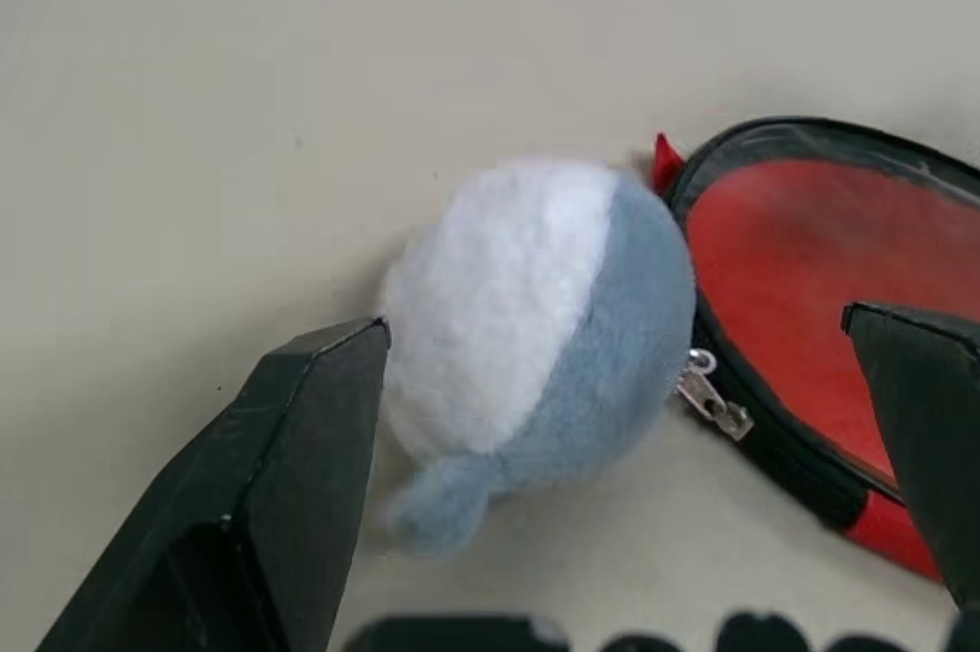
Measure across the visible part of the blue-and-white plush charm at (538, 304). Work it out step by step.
Real size ≈ 6.2 cm
Endpoints: (538, 159), (538, 485)
Size in the image = 485 − 159 = 326 px
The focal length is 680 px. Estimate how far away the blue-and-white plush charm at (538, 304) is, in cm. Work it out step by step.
Depth = focal length × real size / size in the image = 680 × 6.2 / 326 = 12.9 cm
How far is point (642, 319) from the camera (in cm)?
13.0
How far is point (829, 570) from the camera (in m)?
0.161
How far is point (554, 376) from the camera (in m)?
0.121
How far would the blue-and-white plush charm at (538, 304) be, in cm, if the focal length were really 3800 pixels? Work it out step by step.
Depth = focal length × real size / size in the image = 3800 × 6.2 / 326 = 72.3 cm
